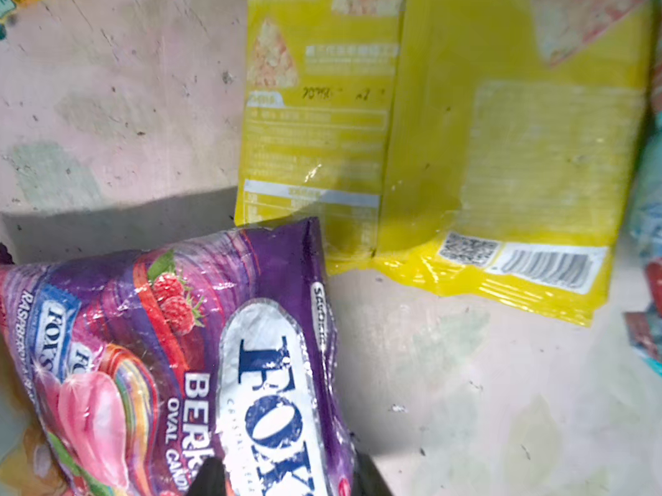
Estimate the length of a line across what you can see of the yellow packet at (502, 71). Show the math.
Physical size ≈ 6.5 cm
Edges: (399, 59), (649, 89)
Size in pixels = √((649 − 399)² + (89 − 59)²) = 252 px
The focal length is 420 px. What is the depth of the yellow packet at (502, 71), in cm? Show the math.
Distance = focal length × physical size ÷ size in pixels = 420 × 6.5 ÷ 252 = 10.8 cm
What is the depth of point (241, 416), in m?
0.127
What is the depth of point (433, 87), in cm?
11.7
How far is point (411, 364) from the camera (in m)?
0.173
